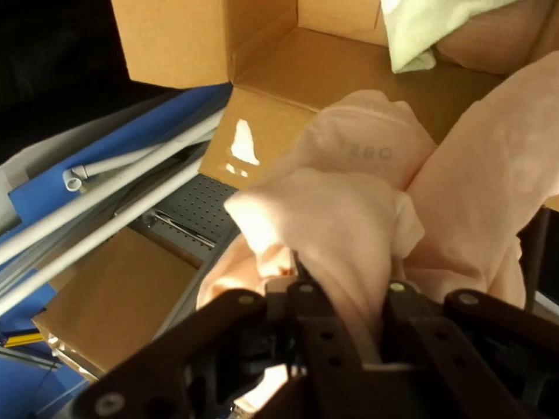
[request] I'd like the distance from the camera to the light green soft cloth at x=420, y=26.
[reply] 466 millimeters
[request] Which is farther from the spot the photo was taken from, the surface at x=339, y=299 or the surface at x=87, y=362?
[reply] the surface at x=87, y=362
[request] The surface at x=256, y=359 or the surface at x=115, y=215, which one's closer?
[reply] the surface at x=256, y=359
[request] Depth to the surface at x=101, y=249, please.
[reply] 1049 millimeters
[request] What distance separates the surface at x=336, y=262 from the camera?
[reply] 139 millimeters
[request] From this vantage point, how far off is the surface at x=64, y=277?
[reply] 992 millimeters
